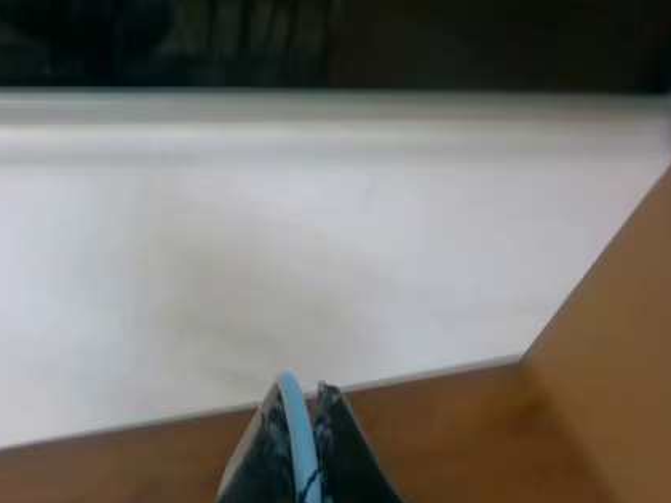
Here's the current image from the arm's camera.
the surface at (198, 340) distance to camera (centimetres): 51.0
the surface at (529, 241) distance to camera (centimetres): 59.1
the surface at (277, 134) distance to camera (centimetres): 39.7
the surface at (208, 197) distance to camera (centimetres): 40.3
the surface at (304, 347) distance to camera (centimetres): 57.9
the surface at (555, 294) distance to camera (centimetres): 68.6
